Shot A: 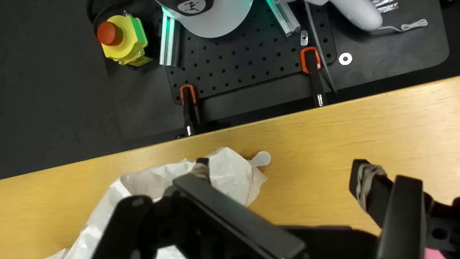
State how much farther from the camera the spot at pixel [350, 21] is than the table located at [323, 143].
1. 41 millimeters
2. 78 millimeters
2. 78 millimeters

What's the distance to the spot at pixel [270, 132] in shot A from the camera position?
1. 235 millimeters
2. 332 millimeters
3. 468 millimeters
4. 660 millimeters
2. 332 millimeters

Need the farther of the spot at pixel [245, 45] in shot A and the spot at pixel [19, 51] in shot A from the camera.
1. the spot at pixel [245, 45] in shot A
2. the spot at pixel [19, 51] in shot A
2. the spot at pixel [19, 51] in shot A

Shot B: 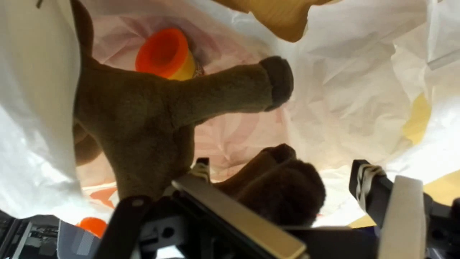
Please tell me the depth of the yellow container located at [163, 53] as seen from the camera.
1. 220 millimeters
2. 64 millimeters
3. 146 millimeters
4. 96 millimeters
1. 220 millimeters

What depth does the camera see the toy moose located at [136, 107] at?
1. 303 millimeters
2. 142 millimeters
2. 142 millimeters

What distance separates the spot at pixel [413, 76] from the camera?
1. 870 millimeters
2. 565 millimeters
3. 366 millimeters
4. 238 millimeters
4. 238 millimeters

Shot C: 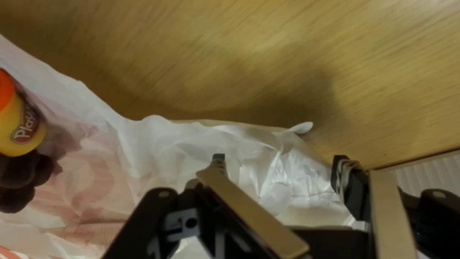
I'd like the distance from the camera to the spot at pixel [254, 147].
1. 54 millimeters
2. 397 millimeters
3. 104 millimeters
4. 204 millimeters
4. 204 millimeters

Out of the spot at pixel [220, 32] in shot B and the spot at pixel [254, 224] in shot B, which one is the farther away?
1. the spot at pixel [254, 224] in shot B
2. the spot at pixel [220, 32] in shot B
2. the spot at pixel [220, 32] in shot B

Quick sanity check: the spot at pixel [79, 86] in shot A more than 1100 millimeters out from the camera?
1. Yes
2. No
2. No

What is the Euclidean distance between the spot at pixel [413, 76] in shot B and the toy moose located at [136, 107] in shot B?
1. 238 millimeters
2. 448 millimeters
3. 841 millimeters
1. 238 millimeters

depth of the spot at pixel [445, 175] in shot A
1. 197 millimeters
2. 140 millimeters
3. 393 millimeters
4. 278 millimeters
4. 278 millimeters

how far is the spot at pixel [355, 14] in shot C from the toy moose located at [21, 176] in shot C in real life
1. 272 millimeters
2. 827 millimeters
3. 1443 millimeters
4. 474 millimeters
1. 272 millimeters

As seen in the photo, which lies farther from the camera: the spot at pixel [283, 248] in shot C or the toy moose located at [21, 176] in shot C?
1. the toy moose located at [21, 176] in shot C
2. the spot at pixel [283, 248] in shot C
1. the toy moose located at [21, 176] in shot C

